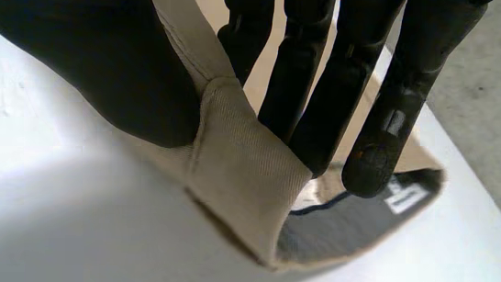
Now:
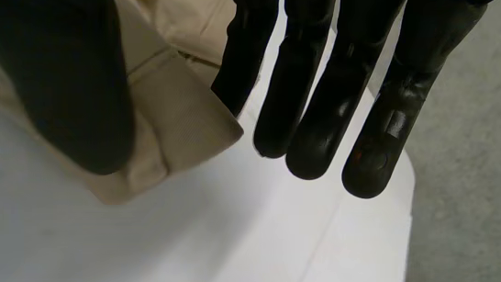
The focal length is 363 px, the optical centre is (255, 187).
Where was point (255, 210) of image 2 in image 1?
out of view
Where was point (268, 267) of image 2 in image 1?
out of view
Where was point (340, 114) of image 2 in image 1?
moved
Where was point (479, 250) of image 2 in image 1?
out of view
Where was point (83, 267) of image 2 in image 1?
out of view
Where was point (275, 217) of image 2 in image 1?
out of view
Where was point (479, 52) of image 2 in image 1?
out of view
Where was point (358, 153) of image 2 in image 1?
on the gripper
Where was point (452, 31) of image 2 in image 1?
on the gripper
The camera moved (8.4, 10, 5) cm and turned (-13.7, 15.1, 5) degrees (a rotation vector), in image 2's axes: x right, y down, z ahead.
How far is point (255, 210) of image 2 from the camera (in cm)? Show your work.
In image 1: out of view, so can't triangulate
Depth ≈ 24.8 cm
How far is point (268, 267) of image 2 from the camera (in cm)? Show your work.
In image 1: out of view, so can't triangulate
Depth ≈ 23.6 cm
